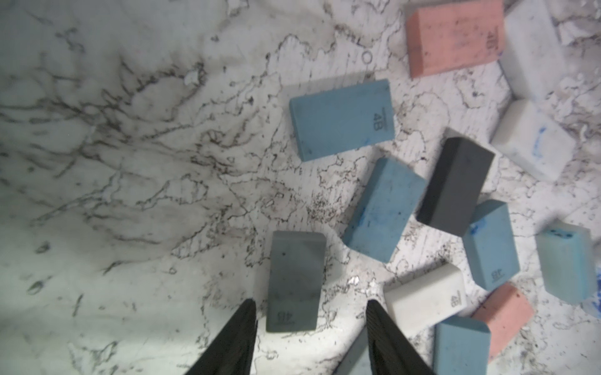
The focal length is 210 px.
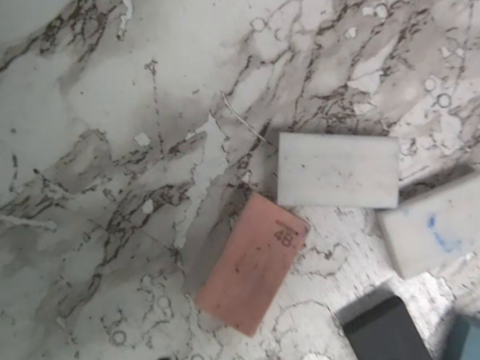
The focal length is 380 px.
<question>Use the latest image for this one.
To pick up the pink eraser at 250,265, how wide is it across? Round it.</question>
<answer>About 2 centimeters</answer>
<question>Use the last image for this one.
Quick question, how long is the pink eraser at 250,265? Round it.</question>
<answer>About 4 centimeters</answer>
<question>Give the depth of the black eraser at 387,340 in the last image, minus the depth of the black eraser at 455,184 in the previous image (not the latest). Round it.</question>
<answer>3 centimeters</answer>
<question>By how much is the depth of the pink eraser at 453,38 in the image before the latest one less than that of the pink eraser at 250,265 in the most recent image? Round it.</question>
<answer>4 centimeters</answer>
